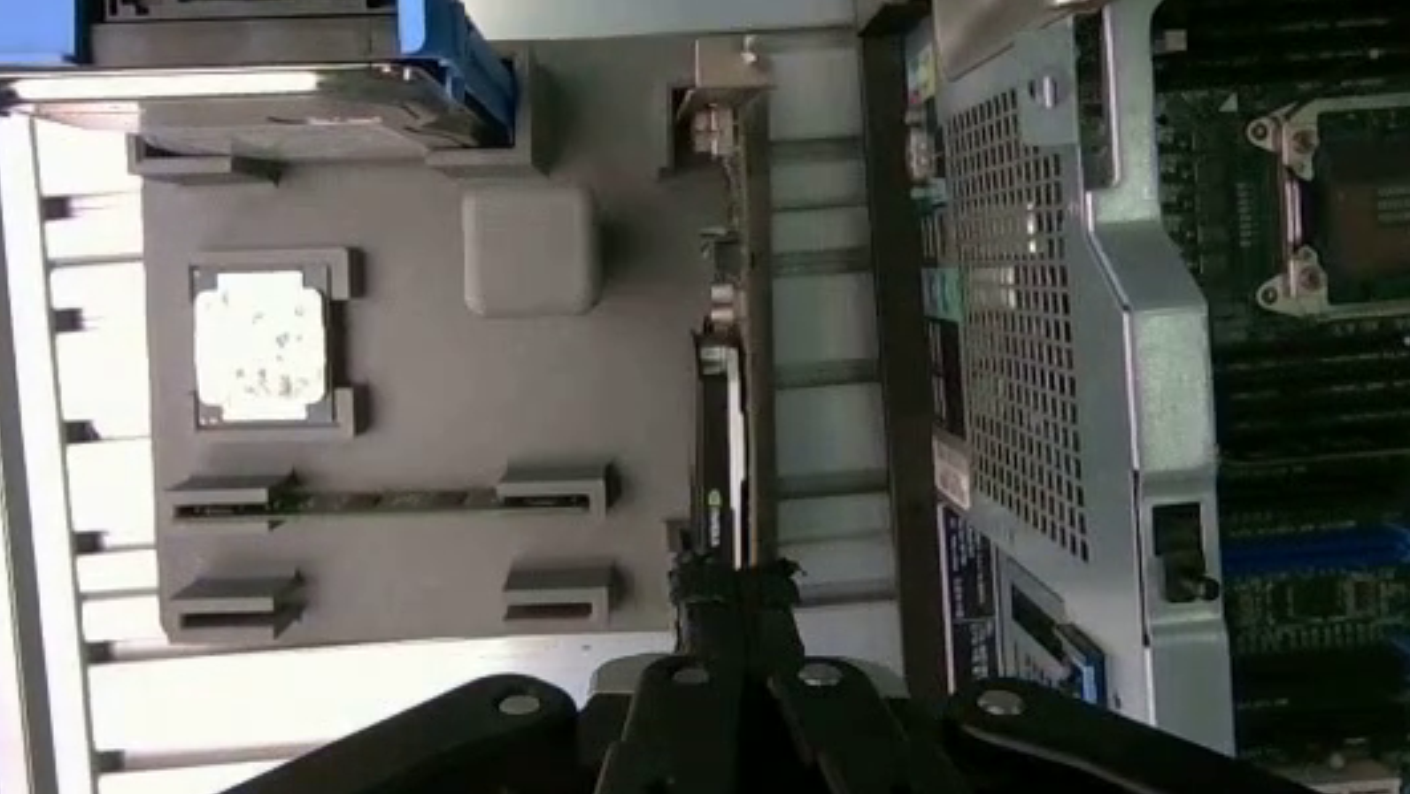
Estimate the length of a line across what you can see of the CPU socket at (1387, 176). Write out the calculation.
Physical size ≈ 7.4 cm
Edges: (1383, 94), (1396, 311)
Size in pixels = √((1396 − 1383)² + (311 − 94)²) = 217 px
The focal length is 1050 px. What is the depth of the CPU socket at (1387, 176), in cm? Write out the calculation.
Depth = focal length × physical size ÷ size in pixels = 1050 × 7.4 ÷ 217 = 35.8 cm
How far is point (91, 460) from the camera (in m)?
0.371
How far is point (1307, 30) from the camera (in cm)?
35.1
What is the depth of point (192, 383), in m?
0.358
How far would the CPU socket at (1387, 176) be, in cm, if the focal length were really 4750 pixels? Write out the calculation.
Depth = focal length × physical size ÷ size in pixels = 4750 × 7.4 ÷ 217 = 162.0 cm
